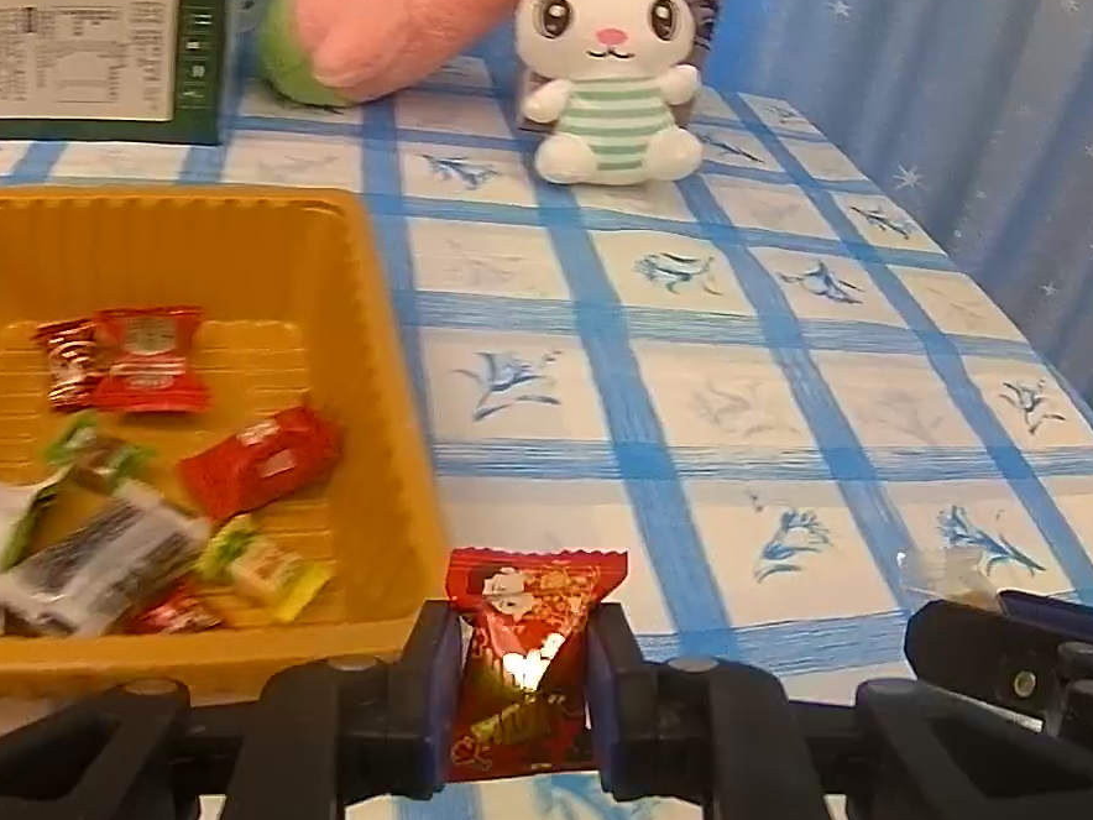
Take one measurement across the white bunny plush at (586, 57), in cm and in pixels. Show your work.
Actual size ≈ 11.7 cm
Edges: (523, 60), (689, 53)
Apparent size = √((689 - 523)² + (60 - 53)²) = 166 px
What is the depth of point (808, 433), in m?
0.485
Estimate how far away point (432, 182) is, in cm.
61.2
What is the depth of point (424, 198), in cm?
59.4
